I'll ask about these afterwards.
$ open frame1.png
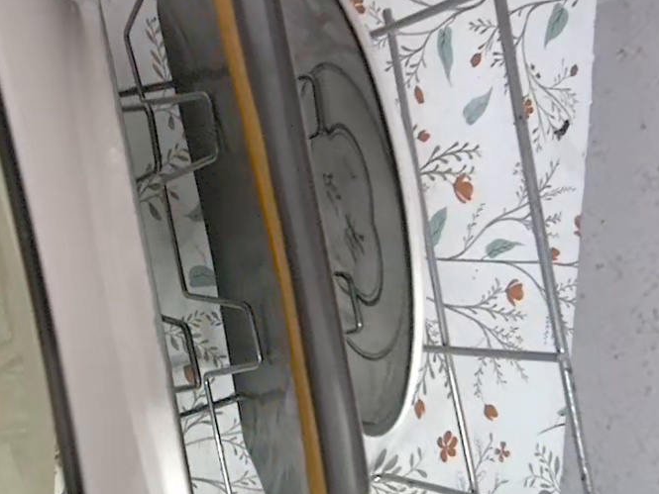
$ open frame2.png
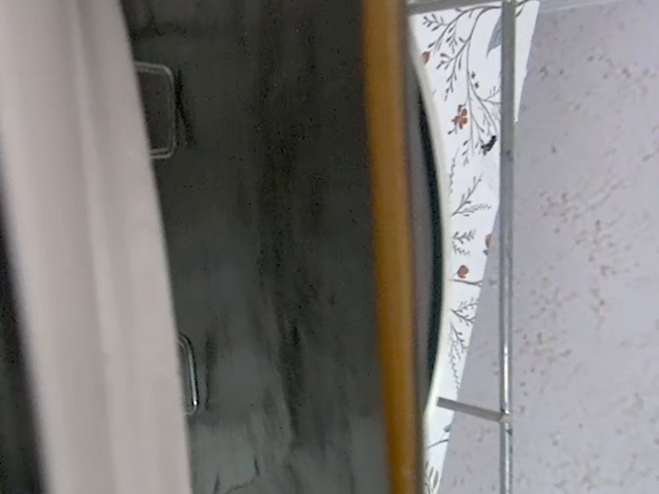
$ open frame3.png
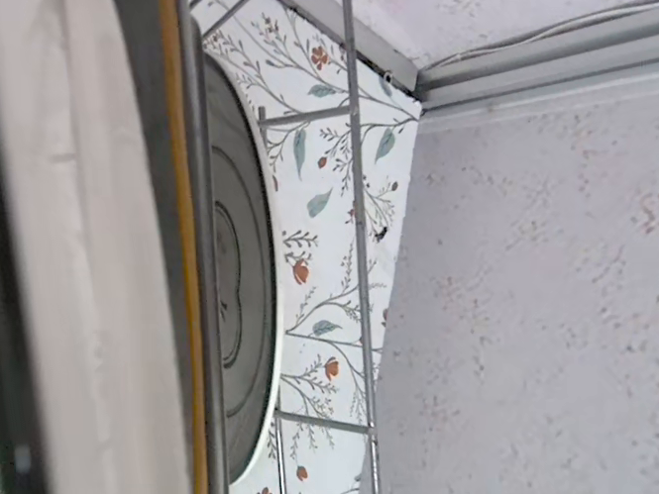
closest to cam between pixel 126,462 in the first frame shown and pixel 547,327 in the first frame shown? Pixel 126,462 in the first frame shown.
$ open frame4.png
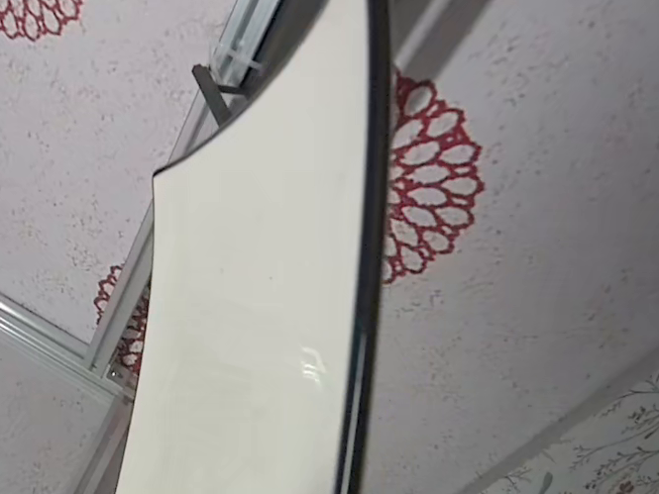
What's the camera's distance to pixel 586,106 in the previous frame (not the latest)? Around 58.3 cm.
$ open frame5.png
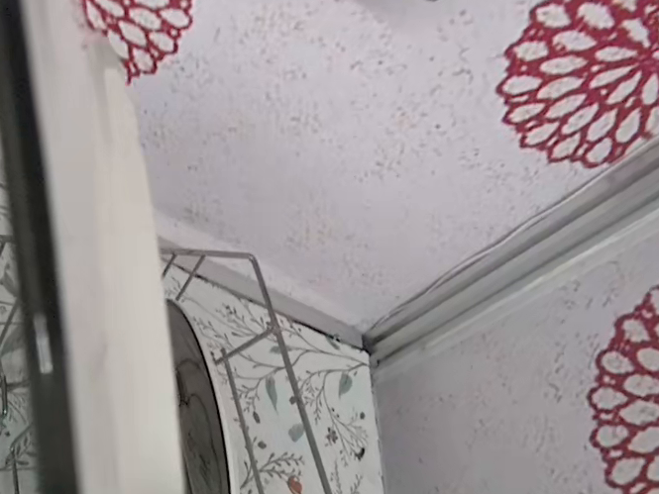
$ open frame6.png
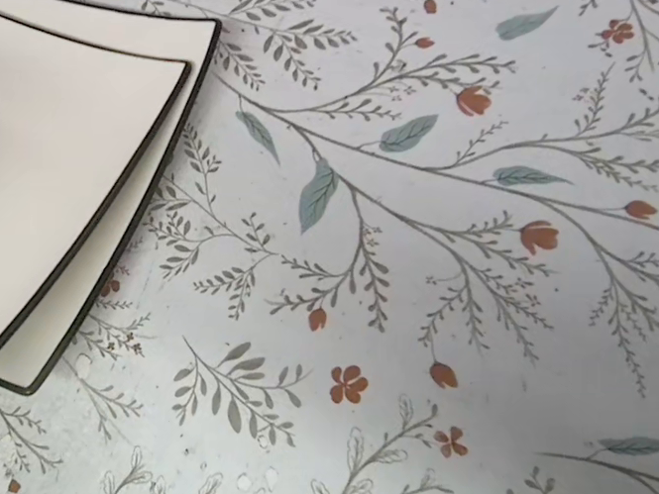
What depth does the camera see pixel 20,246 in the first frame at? Around 8.6 cm.
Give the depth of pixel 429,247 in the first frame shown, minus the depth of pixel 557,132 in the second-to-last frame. -16.8 cm.
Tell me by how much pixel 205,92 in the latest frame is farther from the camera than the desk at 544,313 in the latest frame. Around 6.0 cm.
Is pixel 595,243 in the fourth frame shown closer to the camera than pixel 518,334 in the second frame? No.
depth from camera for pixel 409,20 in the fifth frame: Around 52.2 cm.
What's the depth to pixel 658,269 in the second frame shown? Around 48.9 cm.
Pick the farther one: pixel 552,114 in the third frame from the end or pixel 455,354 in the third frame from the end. Pixel 455,354 in the third frame from the end.
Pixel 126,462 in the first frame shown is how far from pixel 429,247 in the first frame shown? Around 35.7 cm.
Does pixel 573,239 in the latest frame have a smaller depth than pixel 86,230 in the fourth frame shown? Yes.
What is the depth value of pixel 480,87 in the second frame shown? Around 47.0 cm.
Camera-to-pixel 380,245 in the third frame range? Around 55.7 cm.
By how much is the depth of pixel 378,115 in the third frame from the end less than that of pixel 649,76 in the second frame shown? 39.0 cm.
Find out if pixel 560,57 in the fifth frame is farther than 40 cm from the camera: Yes.
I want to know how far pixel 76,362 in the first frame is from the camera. Around 9.4 cm.
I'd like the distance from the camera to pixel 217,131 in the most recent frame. Around 36.4 cm.
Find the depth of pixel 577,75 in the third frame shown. Around 57.6 cm.
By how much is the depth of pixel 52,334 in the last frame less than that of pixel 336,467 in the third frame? 21.9 cm.
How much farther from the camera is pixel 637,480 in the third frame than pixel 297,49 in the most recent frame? 10.4 cm.
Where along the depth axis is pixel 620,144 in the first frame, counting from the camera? Around 57.6 cm.
